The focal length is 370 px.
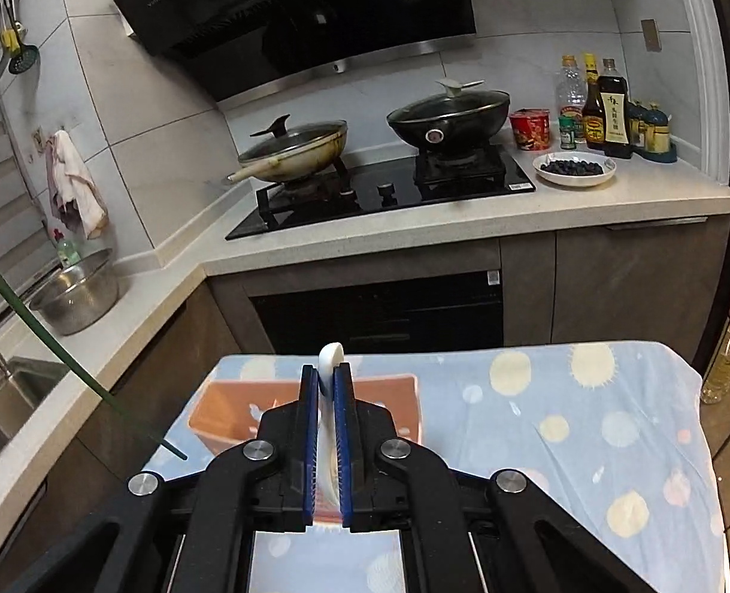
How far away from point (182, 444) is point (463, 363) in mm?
382

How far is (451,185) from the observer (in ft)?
2.68

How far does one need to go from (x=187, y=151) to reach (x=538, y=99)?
1.13 metres

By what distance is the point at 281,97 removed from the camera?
111.9cm

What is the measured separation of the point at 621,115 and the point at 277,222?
95.4 cm

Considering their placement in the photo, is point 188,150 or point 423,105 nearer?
point 423,105

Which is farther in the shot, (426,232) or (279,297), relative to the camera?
(279,297)

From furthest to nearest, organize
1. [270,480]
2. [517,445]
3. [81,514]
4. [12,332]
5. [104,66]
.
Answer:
[12,332]
[104,66]
[81,514]
[517,445]
[270,480]

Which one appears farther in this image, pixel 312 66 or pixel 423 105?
pixel 312 66

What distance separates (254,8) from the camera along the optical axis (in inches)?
28.32

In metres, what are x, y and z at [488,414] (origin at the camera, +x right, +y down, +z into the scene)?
(0.141, 0.132, 0.389)

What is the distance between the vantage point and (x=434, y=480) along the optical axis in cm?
6.4

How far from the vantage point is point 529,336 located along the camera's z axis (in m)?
0.81

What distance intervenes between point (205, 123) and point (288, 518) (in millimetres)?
1299

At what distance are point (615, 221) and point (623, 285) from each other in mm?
167

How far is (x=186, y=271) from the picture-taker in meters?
0.81

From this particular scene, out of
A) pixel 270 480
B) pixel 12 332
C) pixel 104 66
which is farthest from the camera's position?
pixel 12 332

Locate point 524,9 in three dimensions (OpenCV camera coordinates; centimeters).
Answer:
(52.7, -87.6, 81.8)

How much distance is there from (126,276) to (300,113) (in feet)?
2.55

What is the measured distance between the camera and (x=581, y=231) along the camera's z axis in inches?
25.15

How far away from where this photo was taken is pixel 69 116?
2.128ft

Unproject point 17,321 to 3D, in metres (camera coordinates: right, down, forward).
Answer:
(-1.035, 0.086, 0.746)

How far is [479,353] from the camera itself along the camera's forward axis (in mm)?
434
